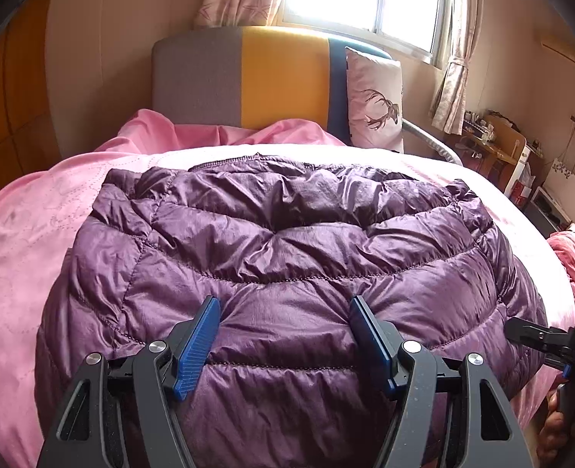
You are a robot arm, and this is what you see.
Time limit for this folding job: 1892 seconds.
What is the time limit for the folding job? 1892 seconds
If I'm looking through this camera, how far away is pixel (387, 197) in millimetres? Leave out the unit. 196
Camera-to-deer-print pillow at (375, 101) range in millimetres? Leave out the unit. 839
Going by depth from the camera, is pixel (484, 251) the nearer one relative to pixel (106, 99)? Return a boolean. true
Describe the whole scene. A puffy purple quilted item is spread out in a bedroom, with black and blue gripper fingers in front of it. Behind it are a padded headboard in grey, yellow and blue, a pale pillow with an animal print, and a curtained window. A cluttered wooden table stands off to the right, and part of a person's hand shows at the right edge.
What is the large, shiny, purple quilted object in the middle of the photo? It is a puffy purple quilted item, like a padded jacket or comforter.
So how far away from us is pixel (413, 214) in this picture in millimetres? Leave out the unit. 189
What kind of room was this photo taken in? A bedroom
